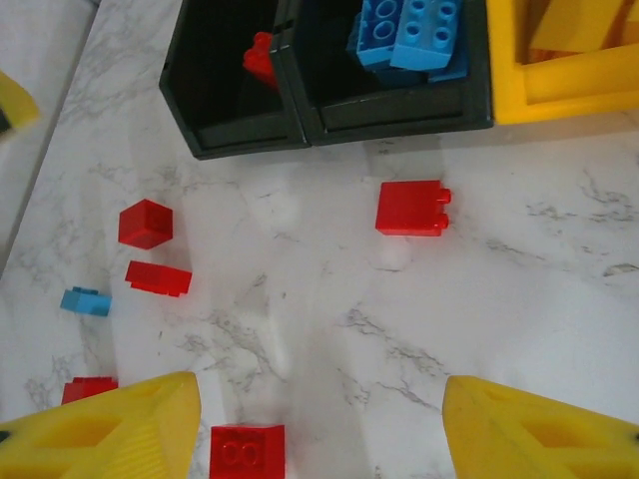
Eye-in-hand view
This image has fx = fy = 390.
[request] How much jaw opening does the lone red brick require? No need to be exact.
[reply] 4 centimeters
[request] Work out how far the yellow bin is from the camera's viewpoint. No need to be exact.
[reply] 19 centimeters
[request] please estimate depth for the lone red brick
No need to be exact.
[reply] 24 centimeters
